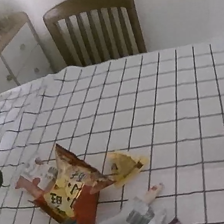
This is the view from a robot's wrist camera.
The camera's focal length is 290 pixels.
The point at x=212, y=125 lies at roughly 419 mm from the camera.
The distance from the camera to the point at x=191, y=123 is 437 mm.
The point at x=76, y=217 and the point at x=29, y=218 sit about 115 mm from each other.
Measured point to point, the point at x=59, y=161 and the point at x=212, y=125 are 235 mm apart.
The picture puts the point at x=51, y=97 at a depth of 649 mm.
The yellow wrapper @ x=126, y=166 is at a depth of 395 mm.
